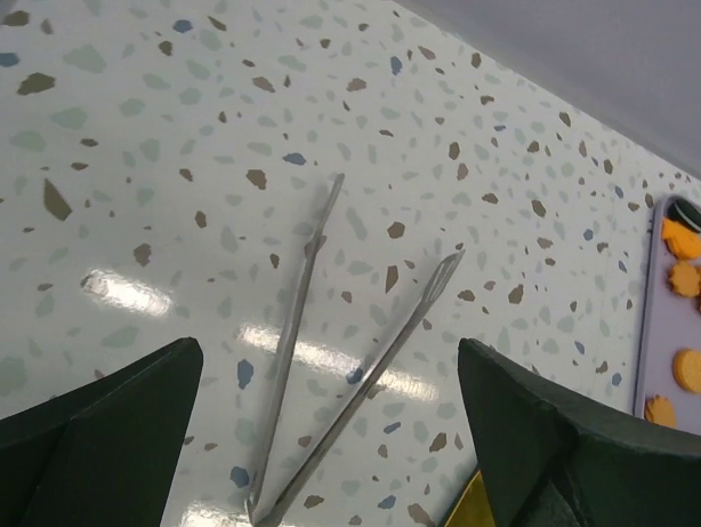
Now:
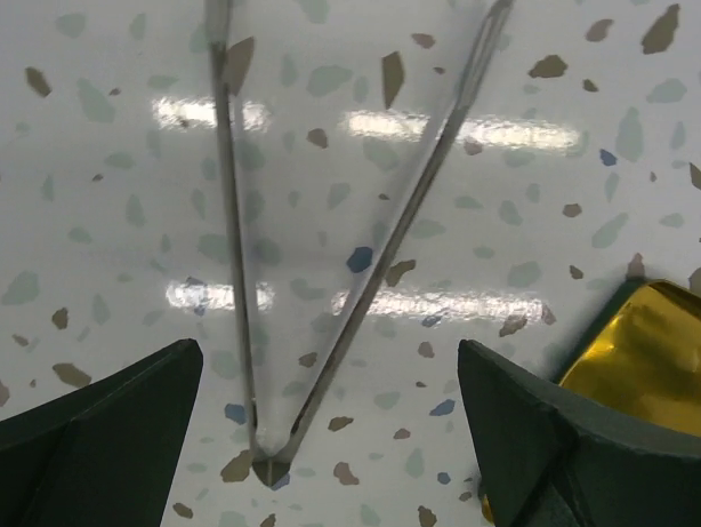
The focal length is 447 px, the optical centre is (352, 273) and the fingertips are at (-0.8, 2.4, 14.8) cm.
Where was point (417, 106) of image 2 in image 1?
[401, 296]
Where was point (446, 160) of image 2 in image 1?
[415, 329]
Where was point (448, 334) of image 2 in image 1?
[398, 442]
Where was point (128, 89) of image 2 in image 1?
[250, 239]
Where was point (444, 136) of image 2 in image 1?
[414, 314]
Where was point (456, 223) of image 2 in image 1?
[412, 367]
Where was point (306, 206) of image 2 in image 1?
[331, 333]
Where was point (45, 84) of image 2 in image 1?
[204, 221]
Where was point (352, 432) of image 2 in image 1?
[320, 511]
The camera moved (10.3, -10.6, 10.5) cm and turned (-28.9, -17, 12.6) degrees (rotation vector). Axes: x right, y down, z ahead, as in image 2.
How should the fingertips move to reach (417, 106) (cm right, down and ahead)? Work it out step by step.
In image 1: (401, 296)
Lens distortion: small
Without the rotation = (401, 296) rotated by (28.9, 17, -12.6) degrees = (538, 15)
Shift in x = 538 − 417 = 121 px
Pixels from centre = 538 − 352 = 186 px
Depth = (focal length × move right − pixels from centre × move ahead) / shift = (447 × 10.3 − 186 × 10.5) / 121 = (4604.1 − 1953) / 121 = 2651.1 / 121 = 21.9 cm
Right of the camera = (x − centre x) × depth / focal length = (417 − 352) × 21.9 / 447 = 3.2 cm
Down from the camera = (y − centre y) × depth / focal length = (106 − 273) × 21.9 / 447 = -8.2 cm
Offset = (right, down, depth) − fingertips = (3.2, -8.2, 21.9) − (-0.8, 2.4, 14.8) = (4.0, -10.6, 7.1) cm
Between the fingers? no
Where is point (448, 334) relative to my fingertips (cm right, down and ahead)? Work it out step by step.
In image 1: (398, 442)
Lens distortion: small
Without the rotation = (398, 442) rotated by (28.9, 17, -12.6) degrees = (549, 183)
Shift in y = 183 − 334 = -151 px
Pixels from centre = 183 − 273 = -90 px
Depth = (focal length × move down − pixels from centre × move ahead) / shift = (447 × (-10.6) − (-90) × 10.5) / (-151) = (-4738.2 − (-945)) / (-151) = -3793.2 / (-151) = 25.1 cm
Right of the camera = (x − centre x) × depth / focal length = (448 − 352) × 25.1 / 447 = 5.4 cm
Down from the camera = (y − centre y) × depth / focal length = (334 − 273) × 25.1 / 447 = 3.4 cm
Offset = (right, down, depth) − fingertips = (5.4, 3.4, 25.1) − (-0.8, 2.4, 14.8) = (6.2, 1.0, 10.3) cm
Between the fingers? no
